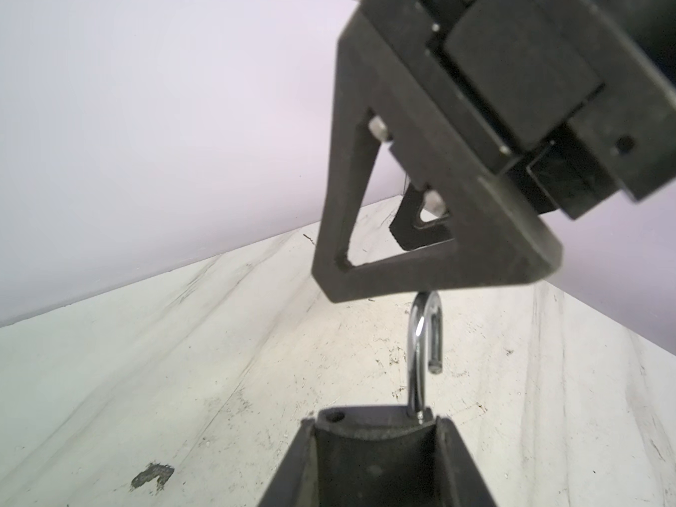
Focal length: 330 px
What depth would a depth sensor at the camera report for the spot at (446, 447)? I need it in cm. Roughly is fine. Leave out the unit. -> 8
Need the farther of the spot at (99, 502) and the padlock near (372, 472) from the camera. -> spot at (99, 502)
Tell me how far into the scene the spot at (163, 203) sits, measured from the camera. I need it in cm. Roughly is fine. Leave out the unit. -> 52
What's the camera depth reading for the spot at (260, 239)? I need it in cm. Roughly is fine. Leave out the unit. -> 64
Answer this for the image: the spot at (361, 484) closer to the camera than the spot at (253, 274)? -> yes
